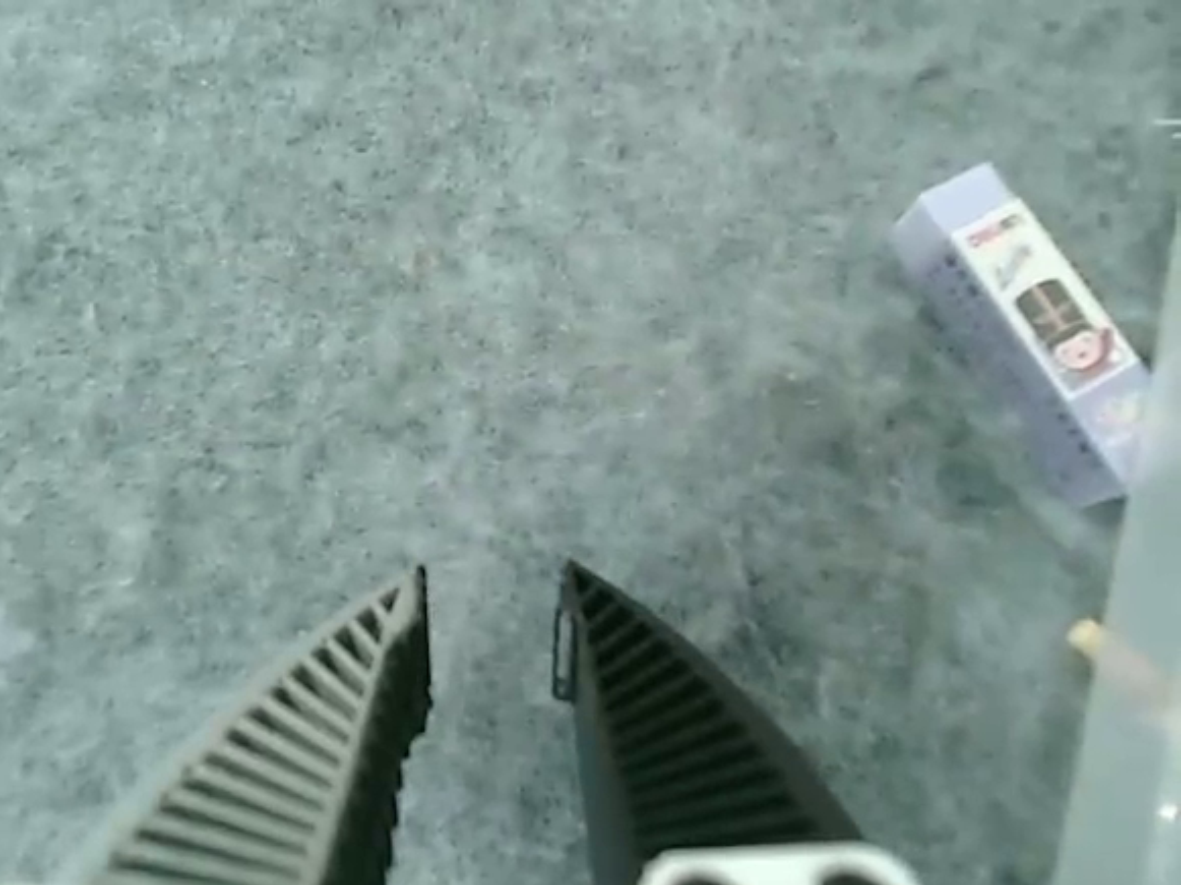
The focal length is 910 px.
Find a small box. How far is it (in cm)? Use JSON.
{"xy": [1027, 328], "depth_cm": 16.1}
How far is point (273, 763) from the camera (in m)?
0.094
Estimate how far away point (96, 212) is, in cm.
18.3
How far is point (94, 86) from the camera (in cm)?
19.0
